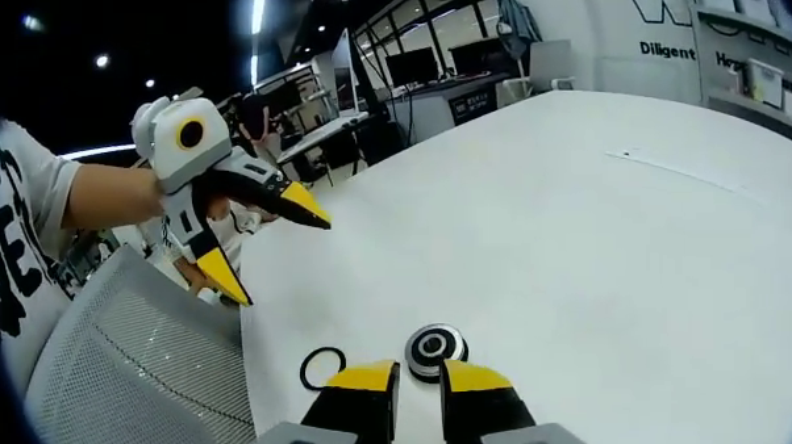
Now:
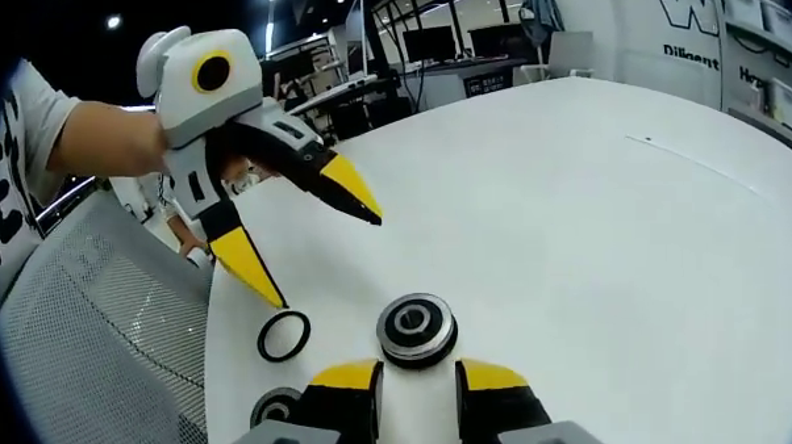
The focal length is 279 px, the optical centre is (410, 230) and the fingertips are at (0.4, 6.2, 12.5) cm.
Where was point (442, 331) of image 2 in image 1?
[456, 352]
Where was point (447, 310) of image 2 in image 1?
[459, 336]
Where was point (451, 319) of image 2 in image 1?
[462, 343]
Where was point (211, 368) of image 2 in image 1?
[256, 404]
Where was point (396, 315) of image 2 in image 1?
[419, 343]
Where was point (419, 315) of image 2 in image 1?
[437, 342]
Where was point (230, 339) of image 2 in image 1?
[271, 376]
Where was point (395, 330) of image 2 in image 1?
[419, 354]
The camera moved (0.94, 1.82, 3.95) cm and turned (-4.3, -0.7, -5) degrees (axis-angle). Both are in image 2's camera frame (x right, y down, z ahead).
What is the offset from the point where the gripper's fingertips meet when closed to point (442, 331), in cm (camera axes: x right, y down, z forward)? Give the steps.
Same point in image 1: (456, 352)
Lens distortion: small
With the camera's turn undone = (456, 352) rotated by (4.3, 0.7, 5) degrees = (448, 332)
Disparity in x = 448 - 442 = 6 px, too small to triangulate
Depth by eye ≈ 13.1 cm
Right of the camera ≈ 1.6 cm
Down from the camera ≈ 5.0 cm
From the fingertips = (right, down, depth) - fingertips = (1.6, 5.0, 13.1) - (0.4, 6.2, 12.5) = (1.2, -1.2, 0.6) cm
If I closed now, would that point be between the fingertips? maybe
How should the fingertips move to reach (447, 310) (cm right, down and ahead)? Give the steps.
Same point in image 1: (459, 336)
Lens distortion: small
With the camera's turn undone = (459, 336) rotated by (4.3, 0.7, 5) degrees = (453, 317)
Disparity in y = 317 - 310 = 7 px, too small to triangulate
Depth by eye ≈ 14.1 cm
Right of the camera ≈ 2.0 cm
Down from the camera ≈ 4.2 cm
From the fingertips = (right, down, depth) - fingertips = (2.0, 4.2, 14.1) - (0.4, 6.2, 12.5) = (1.6, -2.0, 1.6) cm
If I closed now, would that point be between the fingertips? no
